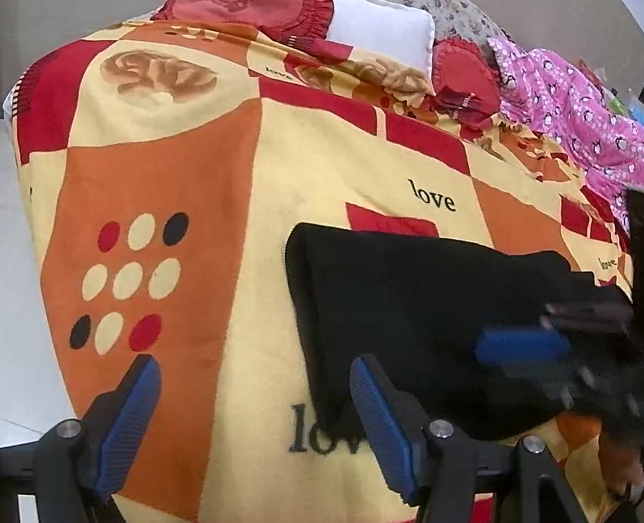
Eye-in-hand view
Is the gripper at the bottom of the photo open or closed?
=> The gripper is open, with its two blue-padded jaws spread apart.
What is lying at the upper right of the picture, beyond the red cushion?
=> It is a pink cloth or blanket with a penguin-like print.
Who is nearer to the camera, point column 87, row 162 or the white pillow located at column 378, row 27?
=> Point column 87, row 162, I think.
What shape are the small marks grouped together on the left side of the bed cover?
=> They are ovals.
